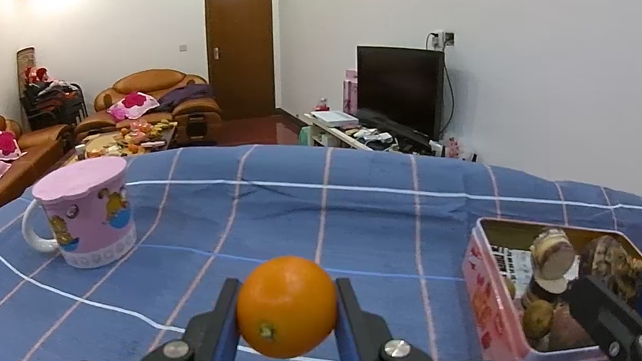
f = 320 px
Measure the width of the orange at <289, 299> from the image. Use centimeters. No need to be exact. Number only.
3

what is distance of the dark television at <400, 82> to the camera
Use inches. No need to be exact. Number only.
63

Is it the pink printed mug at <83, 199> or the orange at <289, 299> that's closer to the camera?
orange

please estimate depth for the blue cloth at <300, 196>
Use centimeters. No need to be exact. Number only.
32

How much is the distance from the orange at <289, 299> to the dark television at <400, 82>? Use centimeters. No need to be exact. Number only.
176

